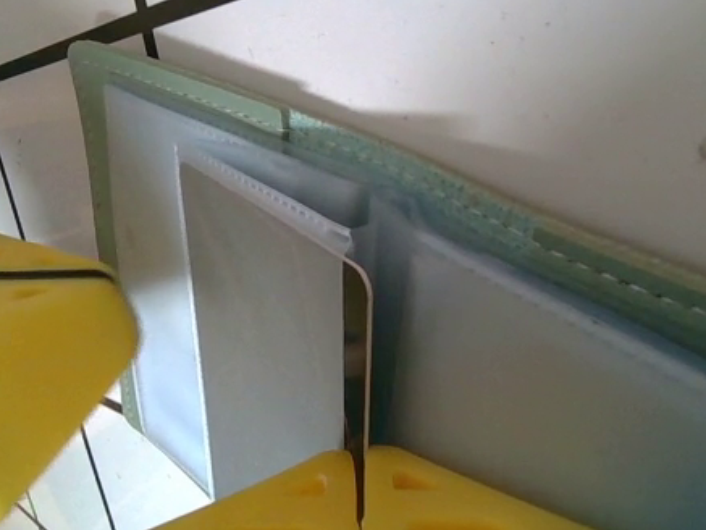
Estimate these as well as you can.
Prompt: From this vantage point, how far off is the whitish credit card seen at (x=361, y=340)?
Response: In this image, the depth of the whitish credit card seen at (x=361, y=340) is roughly 8.7 cm.

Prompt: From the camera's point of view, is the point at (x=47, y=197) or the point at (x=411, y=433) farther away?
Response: When the point at (x=411, y=433) and the point at (x=47, y=197) are compared by camera distance, the farther is the point at (x=47, y=197).

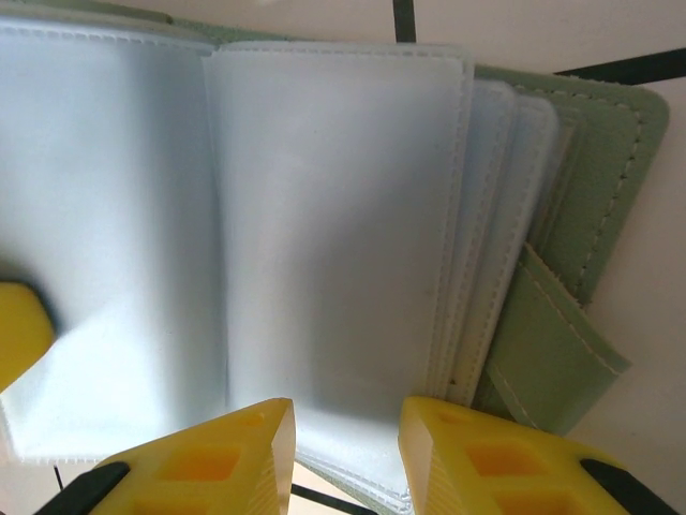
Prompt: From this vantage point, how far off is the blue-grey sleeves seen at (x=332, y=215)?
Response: In this image, the depth of the blue-grey sleeves seen at (x=332, y=215) is roughly 7.6 cm.

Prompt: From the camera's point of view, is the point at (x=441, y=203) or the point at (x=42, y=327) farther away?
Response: When the point at (x=42, y=327) and the point at (x=441, y=203) are compared by camera distance, the farther is the point at (x=42, y=327).

